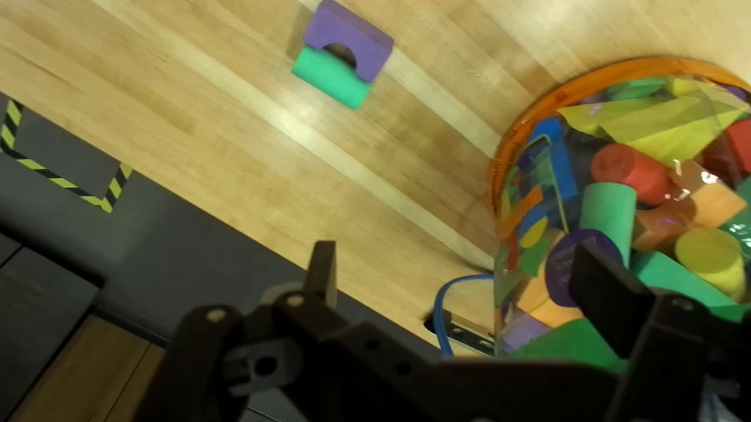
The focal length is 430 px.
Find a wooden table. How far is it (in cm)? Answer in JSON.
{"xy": [205, 146], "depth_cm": 51.5}
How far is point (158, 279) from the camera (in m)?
2.197
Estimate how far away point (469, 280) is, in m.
0.629
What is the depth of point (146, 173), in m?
0.547
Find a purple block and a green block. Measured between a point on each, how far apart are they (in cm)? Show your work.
Purple block: at (355, 31), depth ≈ 38.8 cm
Green block: at (331, 77), depth ≈ 41.3 cm
Offset across the image ≈ 4.1 cm
Depth offset = 41.3 − 38.8 = 2.5 cm
Total distance = √(offset across the image² + depth offset²) = √(4.1² + 2.5²) = 4.8 cm
